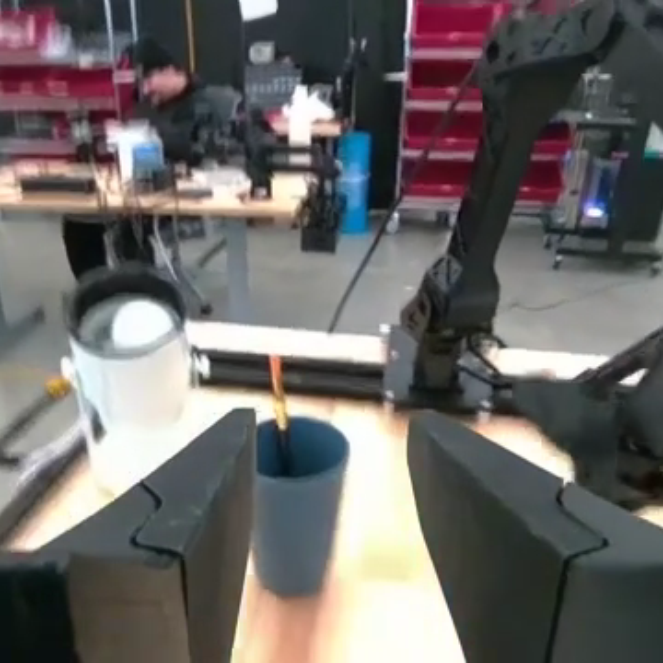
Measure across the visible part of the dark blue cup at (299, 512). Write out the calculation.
Actual span ≈ 13.4 cm
Endpoints: (296, 596), (304, 419)
Span in pixels = √((304 - 296)² + (596 - 419)²) = 177 px
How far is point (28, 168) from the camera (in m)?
2.432
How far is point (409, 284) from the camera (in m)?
3.374
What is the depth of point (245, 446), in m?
0.091
